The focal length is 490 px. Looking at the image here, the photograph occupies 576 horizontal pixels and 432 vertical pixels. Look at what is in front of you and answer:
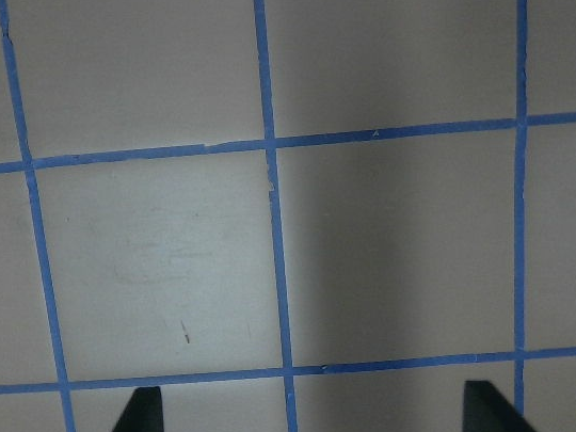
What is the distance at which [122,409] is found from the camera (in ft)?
1.72

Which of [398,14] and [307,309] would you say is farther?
[307,309]

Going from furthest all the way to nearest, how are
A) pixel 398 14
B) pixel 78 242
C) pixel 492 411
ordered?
pixel 78 242 → pixel 398 14 → pixel 492 411

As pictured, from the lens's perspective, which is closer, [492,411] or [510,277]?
[492,411]

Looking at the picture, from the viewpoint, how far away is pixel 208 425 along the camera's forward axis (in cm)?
52.9

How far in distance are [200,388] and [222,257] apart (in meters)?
0.15

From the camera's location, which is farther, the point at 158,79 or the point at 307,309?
the point at 307,309

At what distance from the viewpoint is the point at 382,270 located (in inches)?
19.72

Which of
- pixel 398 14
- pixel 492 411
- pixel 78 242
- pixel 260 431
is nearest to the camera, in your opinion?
pixel 492 411

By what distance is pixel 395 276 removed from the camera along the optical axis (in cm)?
50.2

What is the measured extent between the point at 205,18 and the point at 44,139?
195 mm

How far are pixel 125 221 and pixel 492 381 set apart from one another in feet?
1.35

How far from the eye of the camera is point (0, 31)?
0.46 m

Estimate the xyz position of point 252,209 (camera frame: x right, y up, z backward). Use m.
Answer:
(-0.036, 0.006, -0.490)

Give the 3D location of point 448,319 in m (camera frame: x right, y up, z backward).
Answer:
(0.163, -0.105, -0.510)

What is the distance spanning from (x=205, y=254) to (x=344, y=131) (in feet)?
0.60

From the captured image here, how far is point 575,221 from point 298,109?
0.962 ft

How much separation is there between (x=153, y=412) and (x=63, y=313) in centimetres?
42.3

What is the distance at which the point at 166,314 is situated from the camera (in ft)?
1.67

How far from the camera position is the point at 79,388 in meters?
0.52

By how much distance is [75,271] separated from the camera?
499 mm

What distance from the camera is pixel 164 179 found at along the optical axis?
1.588 feet

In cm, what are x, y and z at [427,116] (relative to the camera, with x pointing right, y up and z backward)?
(13.2, 9.4, -47.5)
